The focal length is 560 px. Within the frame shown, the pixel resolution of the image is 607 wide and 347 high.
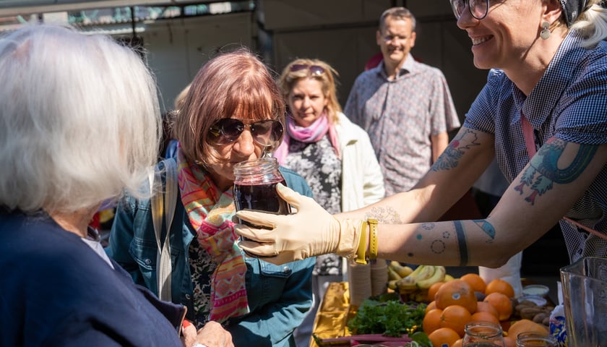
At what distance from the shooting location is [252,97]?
2.06m

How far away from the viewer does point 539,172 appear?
1.70 m

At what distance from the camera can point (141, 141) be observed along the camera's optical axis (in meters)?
1.33

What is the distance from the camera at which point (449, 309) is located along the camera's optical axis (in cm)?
246

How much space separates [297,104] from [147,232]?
248cm

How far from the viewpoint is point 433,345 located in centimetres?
231

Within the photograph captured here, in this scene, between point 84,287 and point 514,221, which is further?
point 514,221

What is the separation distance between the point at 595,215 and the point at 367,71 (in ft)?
12.1

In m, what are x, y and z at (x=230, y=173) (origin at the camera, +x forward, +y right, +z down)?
(2.08, -0.27, 0.00)

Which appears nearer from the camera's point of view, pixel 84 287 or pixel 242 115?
pixel 84 287

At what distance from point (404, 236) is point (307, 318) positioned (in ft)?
8.26

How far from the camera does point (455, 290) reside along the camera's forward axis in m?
2.62

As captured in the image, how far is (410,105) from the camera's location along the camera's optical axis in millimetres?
5012

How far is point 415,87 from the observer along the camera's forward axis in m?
5.07

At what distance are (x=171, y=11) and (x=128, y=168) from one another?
6.15m

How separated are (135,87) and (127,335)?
554 mm

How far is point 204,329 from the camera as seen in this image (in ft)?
5.73

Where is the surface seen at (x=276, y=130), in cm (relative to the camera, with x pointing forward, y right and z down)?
(218, -11, -17)

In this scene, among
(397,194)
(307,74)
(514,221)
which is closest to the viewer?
(514,221)

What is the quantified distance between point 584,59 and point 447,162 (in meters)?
0.72

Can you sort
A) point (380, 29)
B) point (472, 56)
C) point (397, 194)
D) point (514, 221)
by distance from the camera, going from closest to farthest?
point (514, 221) < point (397, 194) < point (380, 29) < point (472, 56)

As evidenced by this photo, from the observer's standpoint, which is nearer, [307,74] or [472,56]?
[307,74]

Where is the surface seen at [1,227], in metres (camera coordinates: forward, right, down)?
(1.16, -0.62, 0.11)
